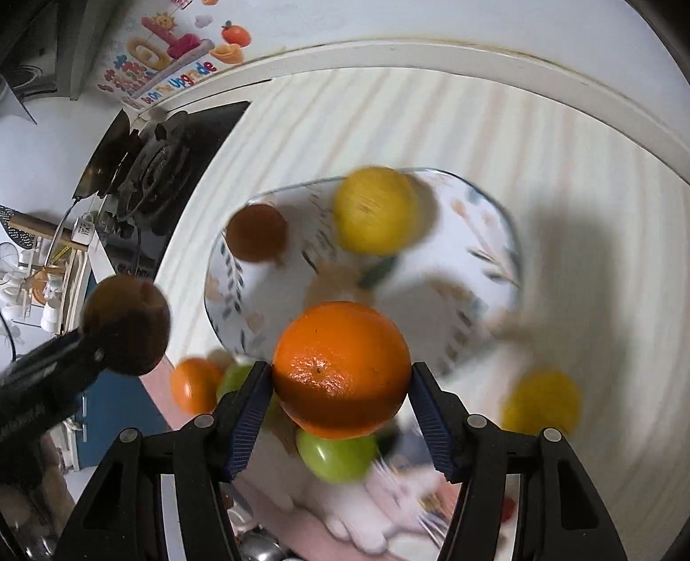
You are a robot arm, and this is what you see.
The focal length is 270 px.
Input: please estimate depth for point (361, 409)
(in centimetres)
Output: 9.4 cm.
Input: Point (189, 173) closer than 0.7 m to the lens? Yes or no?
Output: Yes.
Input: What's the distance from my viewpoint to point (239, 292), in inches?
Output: 10.4 in.
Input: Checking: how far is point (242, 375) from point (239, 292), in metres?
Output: 0.095 m.
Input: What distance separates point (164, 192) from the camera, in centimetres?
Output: 40.1 cm.
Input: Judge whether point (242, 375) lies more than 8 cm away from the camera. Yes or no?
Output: Yes.
